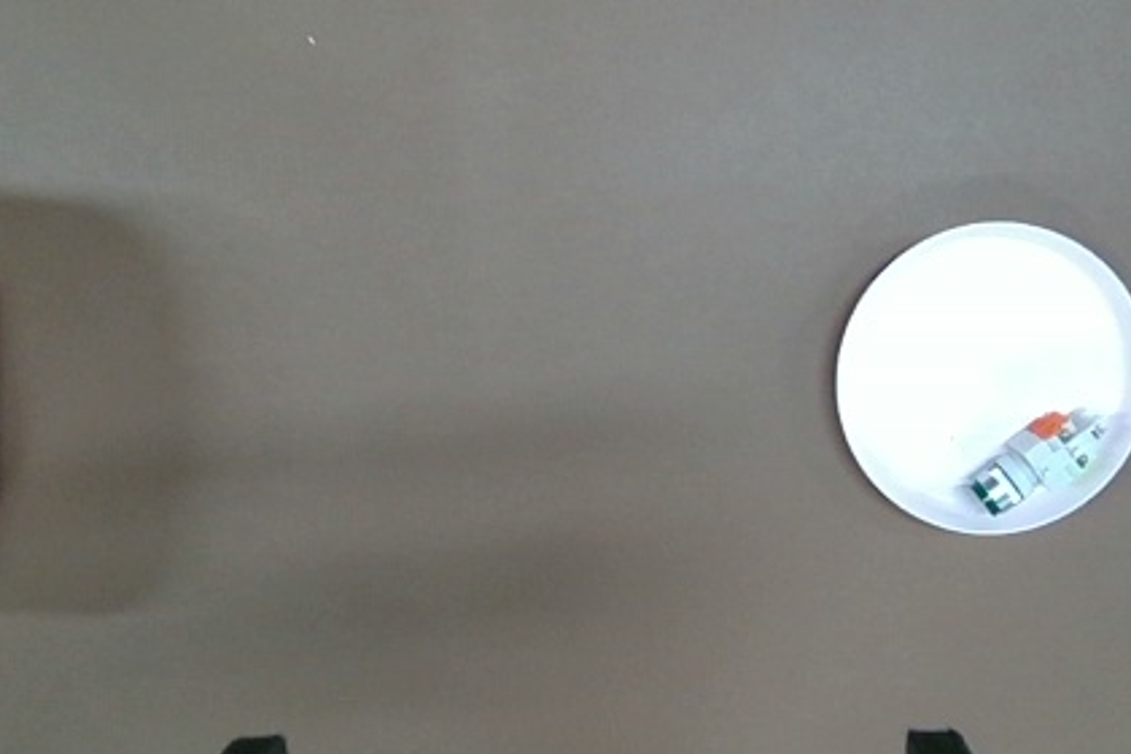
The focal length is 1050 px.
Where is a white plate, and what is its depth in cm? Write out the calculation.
Pixel: (995, 327)
Edges: (995, 224), (995, 534)
Span in pixels = 534 − 224 = 310 px
Physical span ≈ 18.4 cm
Distance from the camera = focal length × physical span ÷ span in pixels = 1050 × 18.4 ÷ 310 = 62.3 cm
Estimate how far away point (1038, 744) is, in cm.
65.2
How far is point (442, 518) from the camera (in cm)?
63.9
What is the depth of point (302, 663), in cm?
65.2
